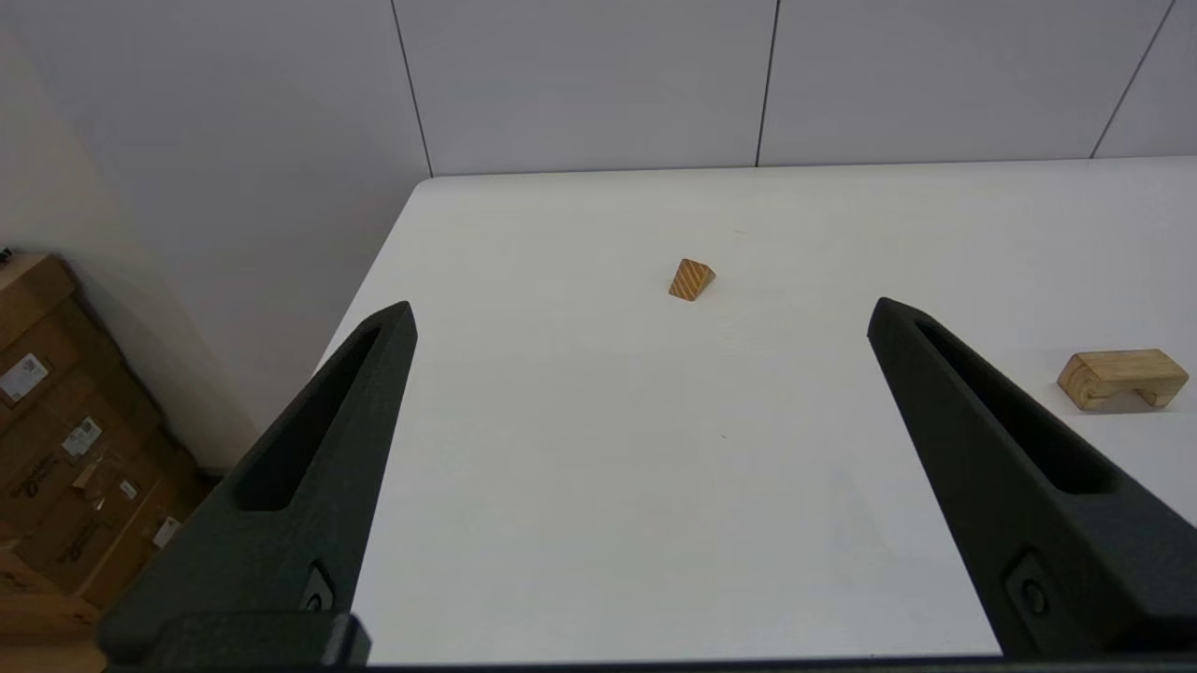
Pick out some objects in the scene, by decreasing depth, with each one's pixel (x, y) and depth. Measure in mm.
- brown cardboard box: [32, 609]; 979 mm
- brown cardboard box: [70, 542]; 951 mm
- brown cardboard box: [50, 448]; 906 mm
- brown cardboard box: [41, 356]; 882 mm
- brown cardboard box: [31, 285]; 861 mm
- small wooden block: [691, 278]; 539 mm
- small wooden block: [1089, 379]; 410 mm

